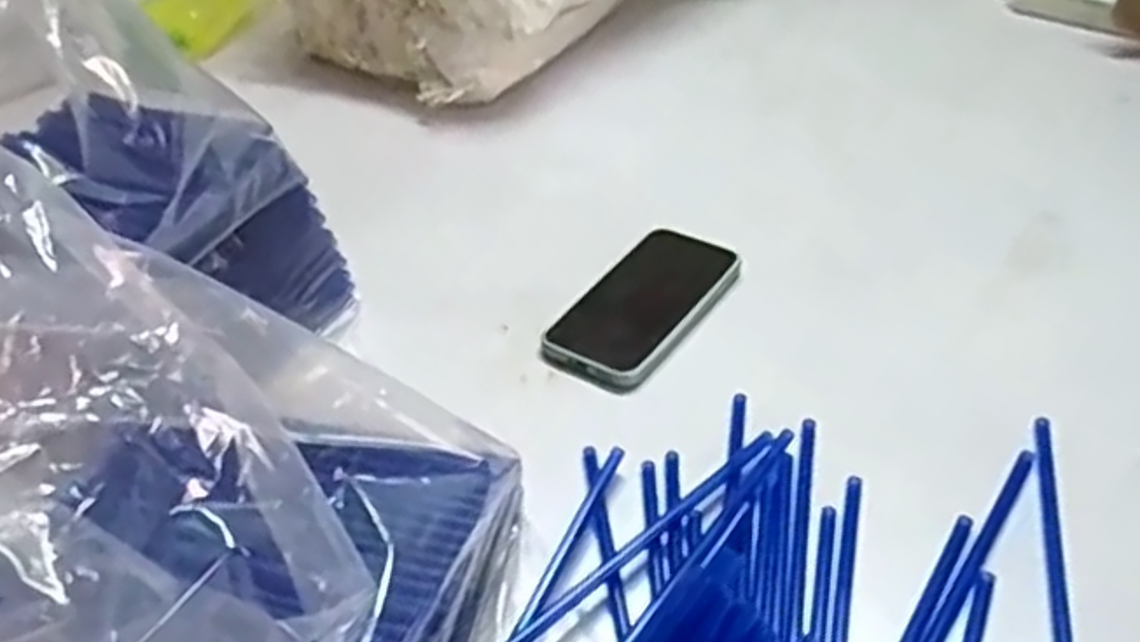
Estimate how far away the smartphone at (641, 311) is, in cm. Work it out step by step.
Edge pixels: (574, 373), (707, 242)
Actual size parallel to the image plane ≈ 13.1 cm
Apparent size = √((707 - 574)² + (373 - 242)²) = 187 px
Focal length ≈ 1020 px
Depth = focal length × actual size / apparent size = 1020 × 13.1 / 187 = 71.5 cm
